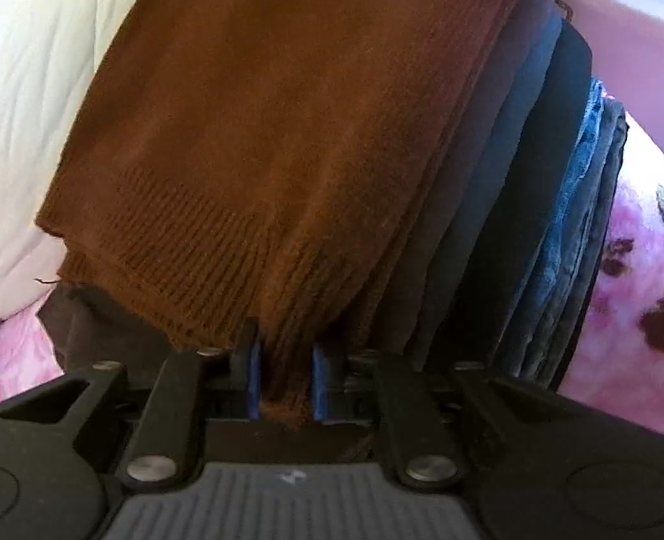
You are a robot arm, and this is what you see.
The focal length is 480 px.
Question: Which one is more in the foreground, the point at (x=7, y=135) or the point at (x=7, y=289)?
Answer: point at (x=7, y=135)

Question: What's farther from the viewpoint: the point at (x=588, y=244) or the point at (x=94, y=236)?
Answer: point at (x=588, y=244)

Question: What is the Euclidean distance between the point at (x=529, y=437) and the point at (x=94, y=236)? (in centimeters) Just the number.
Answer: 20.6

